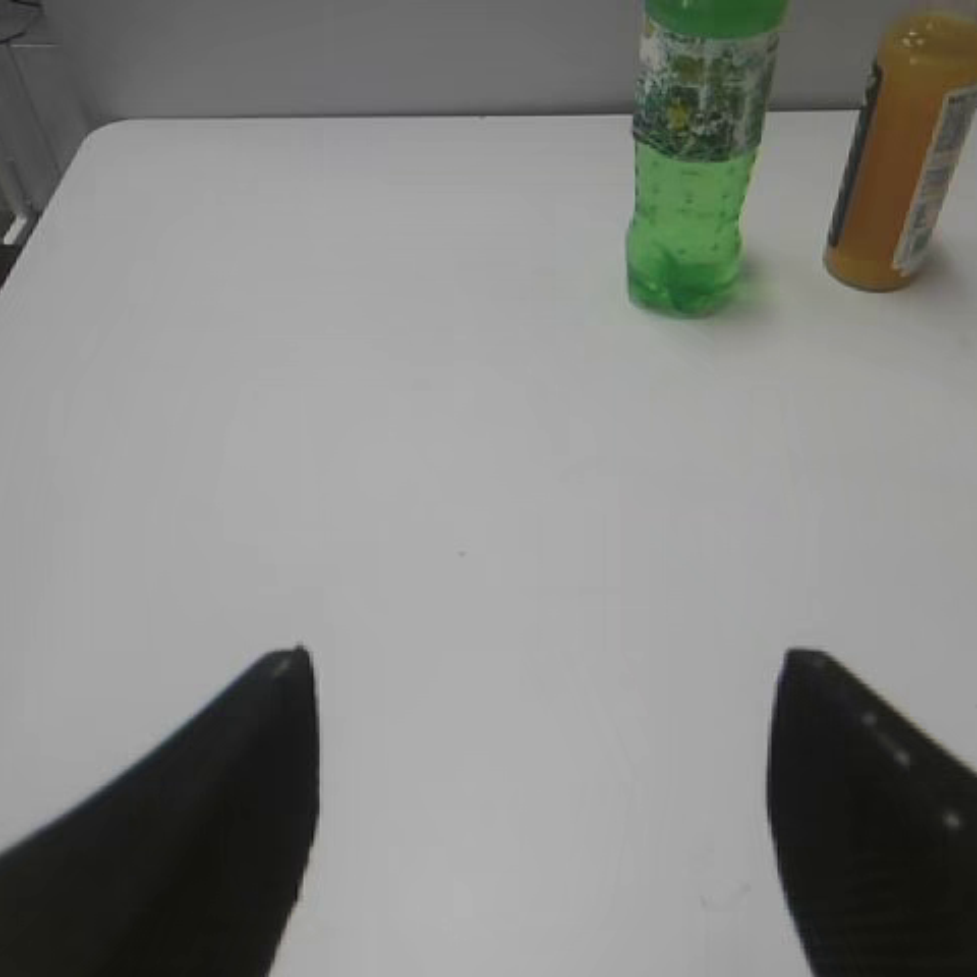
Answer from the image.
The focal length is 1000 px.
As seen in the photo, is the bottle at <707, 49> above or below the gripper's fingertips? In the photo, the bottle at <707, 49> is above the gripper's fingertips.
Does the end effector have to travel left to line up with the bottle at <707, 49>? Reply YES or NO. NO
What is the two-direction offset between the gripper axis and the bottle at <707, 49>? Move the gripper 7.6cm right and 8.7cm up.
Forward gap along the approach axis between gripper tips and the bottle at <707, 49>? Close to 37.7cm.
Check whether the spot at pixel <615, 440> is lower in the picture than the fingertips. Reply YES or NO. NO.
